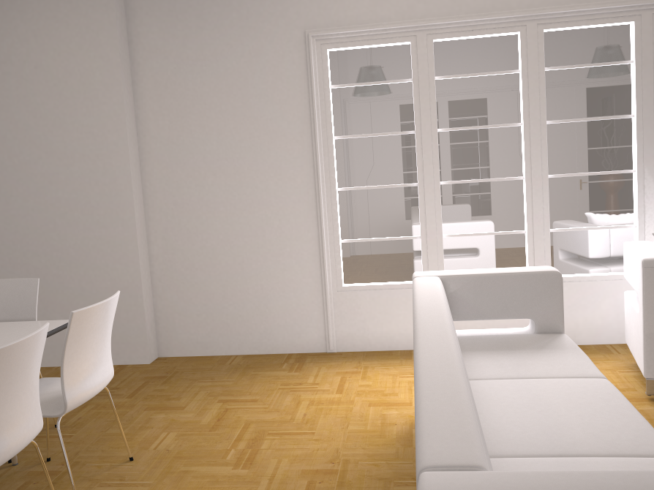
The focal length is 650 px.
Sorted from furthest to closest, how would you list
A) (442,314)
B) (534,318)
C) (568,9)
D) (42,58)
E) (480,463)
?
(42,58), (568,9), (534,318), (442,314), (480,463)

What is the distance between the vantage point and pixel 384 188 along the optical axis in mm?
5055

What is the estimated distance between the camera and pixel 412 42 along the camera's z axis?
15.9 feet

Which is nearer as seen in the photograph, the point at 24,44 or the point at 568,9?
the point at 568,9

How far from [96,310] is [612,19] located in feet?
13.2

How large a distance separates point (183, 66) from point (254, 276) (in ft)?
5.75

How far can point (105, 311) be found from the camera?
123 inches

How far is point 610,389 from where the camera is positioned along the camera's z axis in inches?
103

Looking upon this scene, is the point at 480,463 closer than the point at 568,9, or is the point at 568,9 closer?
the point at 480,463

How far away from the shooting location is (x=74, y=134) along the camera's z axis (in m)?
5.08

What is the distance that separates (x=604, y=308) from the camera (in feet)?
16.1

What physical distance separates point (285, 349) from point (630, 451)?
3455 mm

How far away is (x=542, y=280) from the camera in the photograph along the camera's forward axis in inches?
137

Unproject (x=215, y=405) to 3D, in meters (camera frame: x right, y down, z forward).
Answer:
(-0.72, 1.04, 4.21)

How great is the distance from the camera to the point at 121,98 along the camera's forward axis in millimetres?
4991

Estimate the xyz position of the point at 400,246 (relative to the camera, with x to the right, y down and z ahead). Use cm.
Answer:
(58, 1, 510)

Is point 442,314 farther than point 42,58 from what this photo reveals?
No

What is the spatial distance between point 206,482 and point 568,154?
3448 millimetres

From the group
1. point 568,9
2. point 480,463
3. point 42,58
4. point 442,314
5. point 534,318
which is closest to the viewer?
point 480,463

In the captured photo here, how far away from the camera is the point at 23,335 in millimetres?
3375

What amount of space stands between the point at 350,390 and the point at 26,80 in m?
3.46

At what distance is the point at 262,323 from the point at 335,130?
1.65 m

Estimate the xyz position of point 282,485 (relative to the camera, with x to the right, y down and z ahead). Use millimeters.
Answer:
(-213, 1139, 3100)
